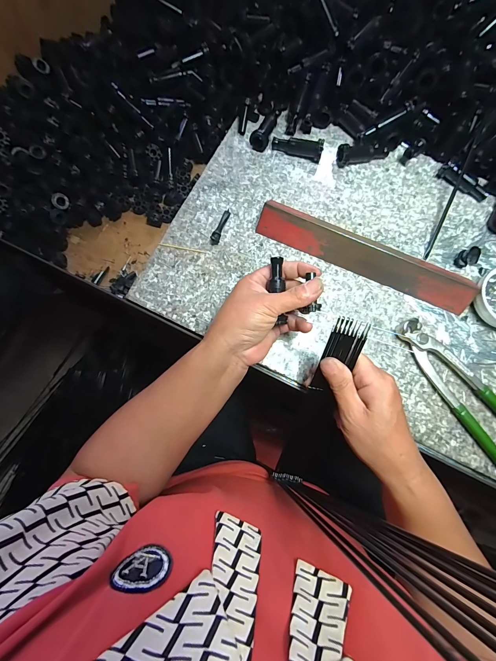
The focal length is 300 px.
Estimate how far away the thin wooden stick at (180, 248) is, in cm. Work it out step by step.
Edge pixels: (158, 244), (207, 252)
Physical size: about 6.0 cm
Size in pixels = sqrt((207 - 158)^2 + (252 - 244)^2) = 50 px
Depth = focal length * physical size / size in pixels = 300 * 6.0 / 50 = 36.0 cm
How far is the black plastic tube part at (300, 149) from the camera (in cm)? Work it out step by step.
Edge pixels: (272, 139), (322, 153)
Physical size: about 6.6 cm
Size in pixels = sqrt((322 - 272)^2 + (153 - 139)^2) = 52 px
Depth = focal length * physical size / size in pixels = 300 * 6.6 / 52 = 38.1 cm
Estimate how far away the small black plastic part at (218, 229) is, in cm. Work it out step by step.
Edge pixels: (226, 210), (212, 245)
Physical size: about 4.7 cm
Size in pixels = sqrt((226 - 212)^2 + (245 - 210)^2) = 38 px
Depth = focal length * physical size / size in pixels = 300 * 4.7 / 38 = 37.1 cm
